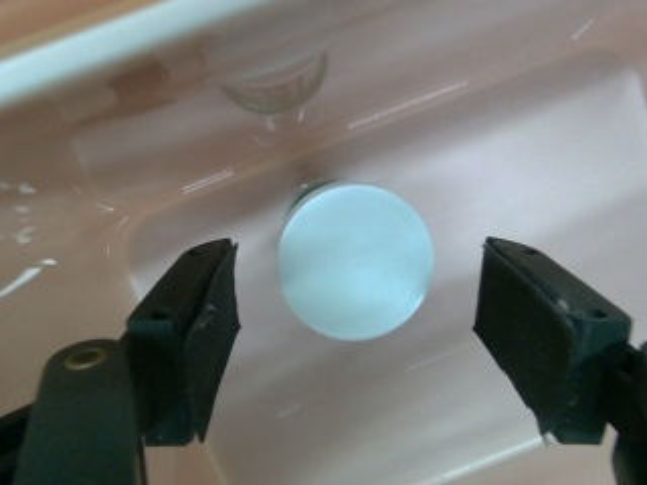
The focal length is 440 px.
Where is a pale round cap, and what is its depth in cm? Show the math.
Pixel: (354, 261)
Endpoints: (355, 184), (355, 340)
Apparent size = 340 - 184 = 156 px
Actual size ~ 3.9 cm
Depth = focal length * actual size / apparent size = 440 * 3.9 / 156 = 11.0 cm
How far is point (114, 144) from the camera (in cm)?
15.2
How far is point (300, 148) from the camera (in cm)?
15.7
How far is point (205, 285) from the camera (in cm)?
8.5
